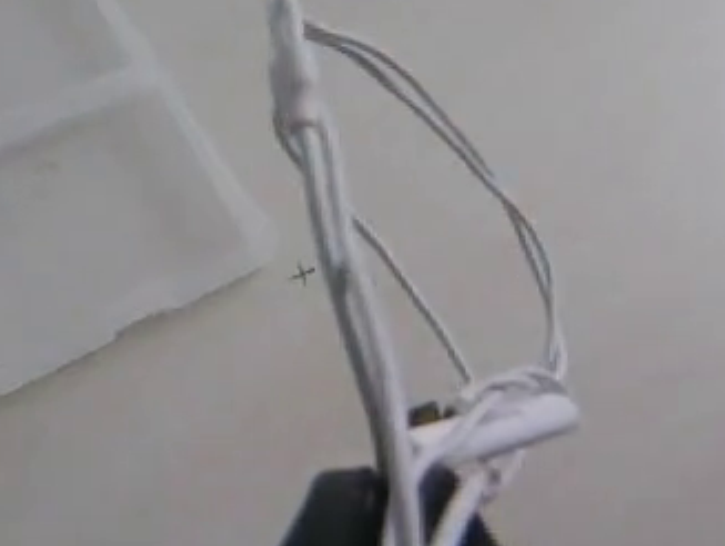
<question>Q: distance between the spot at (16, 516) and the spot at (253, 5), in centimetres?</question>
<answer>23.1 centimetres</answer>
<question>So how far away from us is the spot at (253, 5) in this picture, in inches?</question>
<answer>18.4 inches</answer>
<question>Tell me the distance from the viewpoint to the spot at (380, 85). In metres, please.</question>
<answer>0.455 metres</answer>
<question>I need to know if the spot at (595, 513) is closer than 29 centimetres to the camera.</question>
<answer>no</answer>
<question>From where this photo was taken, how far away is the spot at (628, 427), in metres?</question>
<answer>0.397 metres</answer>
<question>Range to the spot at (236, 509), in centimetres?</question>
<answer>36.6 centimetres</answer>
